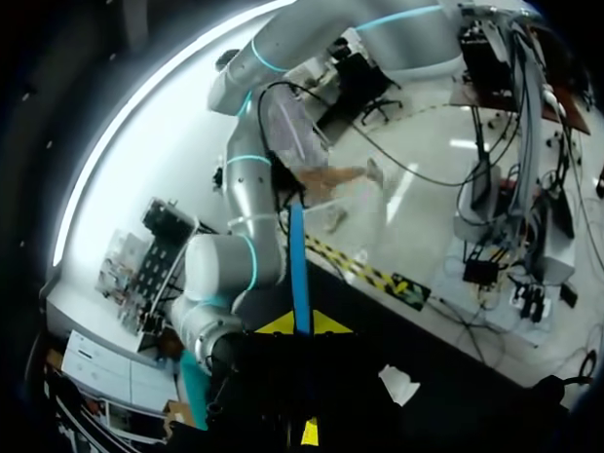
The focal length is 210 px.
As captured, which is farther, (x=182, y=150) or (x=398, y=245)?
(x=182, y=150)

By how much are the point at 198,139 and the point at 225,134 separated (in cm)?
39.9

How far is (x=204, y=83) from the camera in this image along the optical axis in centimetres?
218.5

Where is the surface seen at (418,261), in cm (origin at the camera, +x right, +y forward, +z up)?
(73.9, 114.5, -21.8)

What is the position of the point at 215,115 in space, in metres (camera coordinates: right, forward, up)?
(-1.217, 2.419, 1.573)

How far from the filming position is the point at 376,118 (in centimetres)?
241.5

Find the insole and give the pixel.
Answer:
(299, 268)

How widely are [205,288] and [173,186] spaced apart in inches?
107.09

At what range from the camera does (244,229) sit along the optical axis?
0.34m

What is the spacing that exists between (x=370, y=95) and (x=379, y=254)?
2465 mm

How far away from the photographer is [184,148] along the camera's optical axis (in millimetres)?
2327

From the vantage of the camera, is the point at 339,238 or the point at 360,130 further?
the point at 360,130

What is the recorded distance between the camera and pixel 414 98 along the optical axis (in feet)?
6.95

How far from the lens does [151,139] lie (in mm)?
2048

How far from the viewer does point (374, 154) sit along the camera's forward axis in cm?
203.1

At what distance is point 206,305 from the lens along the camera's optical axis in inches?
10.87

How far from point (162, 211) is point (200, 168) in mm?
832

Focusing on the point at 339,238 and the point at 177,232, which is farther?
the point at 177,232
